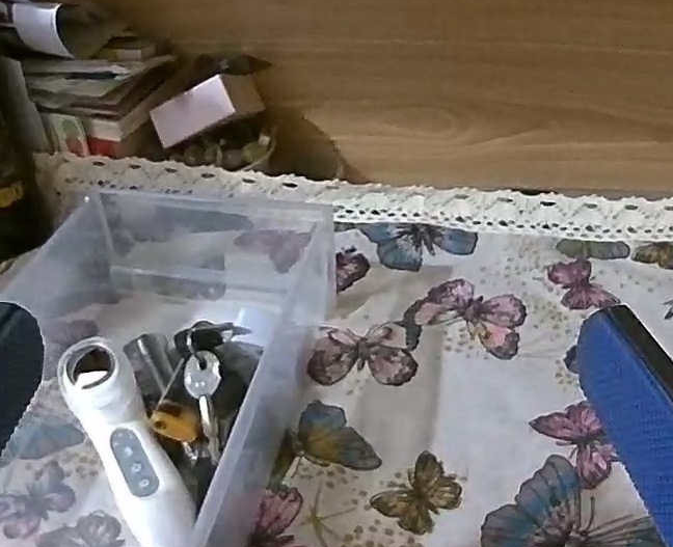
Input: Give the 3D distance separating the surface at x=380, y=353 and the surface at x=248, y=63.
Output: 27.3 cm
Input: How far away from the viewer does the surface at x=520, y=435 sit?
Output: 31.9 cm
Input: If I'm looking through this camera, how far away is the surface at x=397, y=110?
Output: 51.9 cm
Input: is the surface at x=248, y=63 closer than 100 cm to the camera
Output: yes
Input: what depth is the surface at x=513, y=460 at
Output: 30.7 cm
